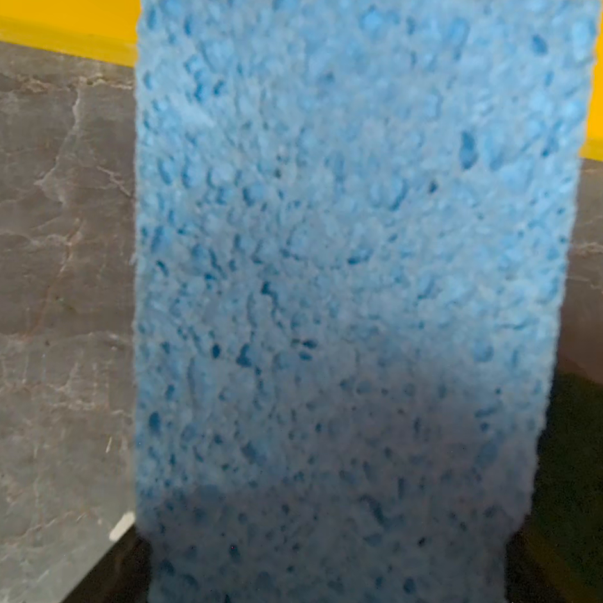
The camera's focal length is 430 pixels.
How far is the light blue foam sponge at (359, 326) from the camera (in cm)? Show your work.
Actual size ≈ 7.2 cm
Edges: (136, 309), (555, 342)
Size in the image = √((555 − 136)² + (342 − 309)²) = 420 px
Distance from the camera = focal length × actual size / size in the image = 430 × 7.2 / 420 = 7.4 cm
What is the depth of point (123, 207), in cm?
15.8
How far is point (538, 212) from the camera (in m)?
0.073
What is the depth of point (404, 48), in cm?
6.9
